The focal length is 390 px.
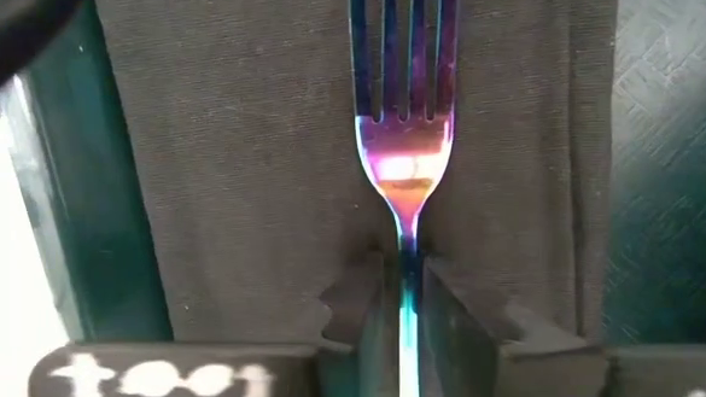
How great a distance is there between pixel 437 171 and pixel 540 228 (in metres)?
0.033

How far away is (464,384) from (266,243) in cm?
6.1

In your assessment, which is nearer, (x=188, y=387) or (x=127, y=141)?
(x=188, y=387)

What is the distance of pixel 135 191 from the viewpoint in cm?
10.3

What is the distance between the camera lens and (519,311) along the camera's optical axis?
69 mm

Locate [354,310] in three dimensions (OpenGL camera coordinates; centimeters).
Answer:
(0.0, -2.0, -7.0)

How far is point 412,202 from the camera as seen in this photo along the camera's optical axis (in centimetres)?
9.2

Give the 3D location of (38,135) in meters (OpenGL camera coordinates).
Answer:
(-0.071, 0.014, -0.090)

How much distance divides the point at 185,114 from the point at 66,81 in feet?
0.083

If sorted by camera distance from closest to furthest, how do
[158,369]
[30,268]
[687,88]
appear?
[158,369]
[687,88]
[30,268]

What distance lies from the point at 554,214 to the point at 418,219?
0.036 m

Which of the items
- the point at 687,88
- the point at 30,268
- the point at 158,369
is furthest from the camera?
the point at 30,268

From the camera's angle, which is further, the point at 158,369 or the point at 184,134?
the point at 184,134

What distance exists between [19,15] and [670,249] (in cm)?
16.2

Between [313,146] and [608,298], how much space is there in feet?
0.289

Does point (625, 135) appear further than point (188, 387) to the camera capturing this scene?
Yes

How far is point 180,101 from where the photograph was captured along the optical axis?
101 mm

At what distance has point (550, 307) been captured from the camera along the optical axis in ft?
0.336

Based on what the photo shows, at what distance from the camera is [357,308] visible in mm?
71

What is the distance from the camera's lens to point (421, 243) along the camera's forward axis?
97mm

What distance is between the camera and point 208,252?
10.8 cm

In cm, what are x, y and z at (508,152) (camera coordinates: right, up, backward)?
(3.8, 1.1, -9.3)

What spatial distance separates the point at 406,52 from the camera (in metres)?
0.087
